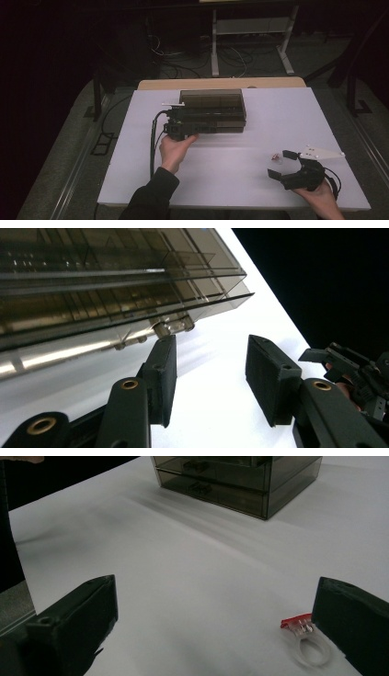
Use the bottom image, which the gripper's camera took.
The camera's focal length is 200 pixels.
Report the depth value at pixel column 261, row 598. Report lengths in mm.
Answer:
Approximately 170 millimetres.
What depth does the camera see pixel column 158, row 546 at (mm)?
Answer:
253 millimetres from the camera.
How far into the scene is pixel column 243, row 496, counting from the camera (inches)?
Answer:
Roughly 9.8 inches from the viewpoint.
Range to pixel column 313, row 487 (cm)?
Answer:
Roughly 28.0 centimetres from the viewpoint.
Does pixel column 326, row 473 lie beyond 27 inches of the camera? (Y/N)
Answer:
N
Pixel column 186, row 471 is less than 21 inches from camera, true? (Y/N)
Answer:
Y
